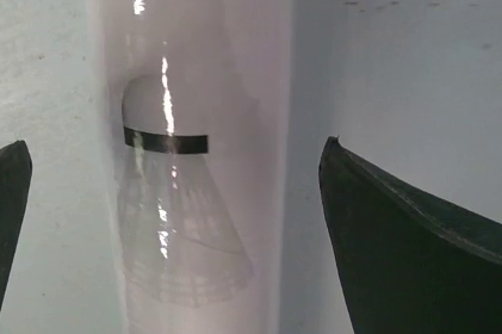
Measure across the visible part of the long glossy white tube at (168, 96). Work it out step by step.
True size ≈ 7.7 cm
Edges: (99, 96), (287, 96)
Size in the image = 287 − 99 = 188 px
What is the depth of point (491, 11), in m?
0.20
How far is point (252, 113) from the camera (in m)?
0.21
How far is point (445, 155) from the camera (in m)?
0.22
